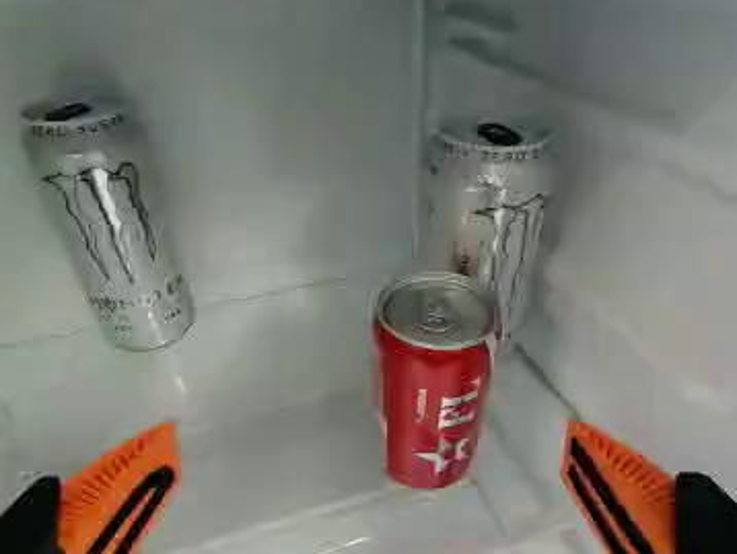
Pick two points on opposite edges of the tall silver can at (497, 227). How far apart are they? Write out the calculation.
True size ≈ 5.8 cm
Edge pixels: (423, 225), (540, 229)
Apparent size = √((540 - 423)² + (229 - 225)²) = 117 px
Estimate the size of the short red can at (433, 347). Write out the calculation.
True size ≈ 10.8 cm
Edge pixels: (433, 272), (433, 487)
Apparent size = 487 - 272 = 215 px
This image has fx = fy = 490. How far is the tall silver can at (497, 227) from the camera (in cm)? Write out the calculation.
Depth = focal length · true size / apparent size = 490 · 5.8 / 117 = 24.3 cm
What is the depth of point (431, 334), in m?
0.201
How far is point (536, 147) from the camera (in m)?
0.222
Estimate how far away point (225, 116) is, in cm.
33.5
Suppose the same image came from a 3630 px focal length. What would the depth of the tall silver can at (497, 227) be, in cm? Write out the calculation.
Depth = focal length · true size / apparent size = 3630 · 5.8 / 117 = 179.9 cm
